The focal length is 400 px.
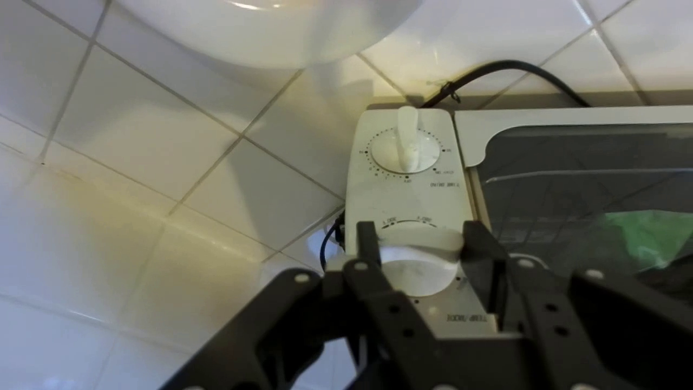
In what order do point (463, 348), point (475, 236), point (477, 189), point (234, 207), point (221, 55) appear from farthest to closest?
point (234, 207) → point (221, 55) → point (477, 189) → point (475, 236) → point (463, 348)

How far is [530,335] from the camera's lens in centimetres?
9.0

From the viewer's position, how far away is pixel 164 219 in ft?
1.30

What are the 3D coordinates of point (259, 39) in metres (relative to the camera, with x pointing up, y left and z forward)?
(0.093, 0.053, 0.233)

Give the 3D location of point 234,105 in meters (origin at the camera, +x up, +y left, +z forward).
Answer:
(0.068, 0.085, 0.293)

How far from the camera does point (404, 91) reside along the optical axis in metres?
0.28

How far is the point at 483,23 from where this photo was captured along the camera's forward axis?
0.24 metres

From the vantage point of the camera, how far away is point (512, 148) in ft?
0.79

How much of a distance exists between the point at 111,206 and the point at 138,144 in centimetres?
8.5

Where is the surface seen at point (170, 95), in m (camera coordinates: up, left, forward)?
(0.074, 0.130, 0.288)

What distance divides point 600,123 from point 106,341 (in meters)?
0.40

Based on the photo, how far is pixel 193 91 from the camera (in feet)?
0.94

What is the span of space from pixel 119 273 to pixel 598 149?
384 millimetres

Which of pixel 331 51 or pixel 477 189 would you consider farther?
pixel 331 51

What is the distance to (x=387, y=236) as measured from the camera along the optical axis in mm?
176

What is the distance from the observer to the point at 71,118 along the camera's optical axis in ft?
1.01

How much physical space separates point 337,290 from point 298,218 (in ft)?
0.89

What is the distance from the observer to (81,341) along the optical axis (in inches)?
12.24

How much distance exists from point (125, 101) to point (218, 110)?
68 millimetres

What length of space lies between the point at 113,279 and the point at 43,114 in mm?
145

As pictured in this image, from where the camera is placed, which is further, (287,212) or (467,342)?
(287,212)

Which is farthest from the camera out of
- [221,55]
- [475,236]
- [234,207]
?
[234,207]

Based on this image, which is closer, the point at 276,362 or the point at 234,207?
the point at 276,362
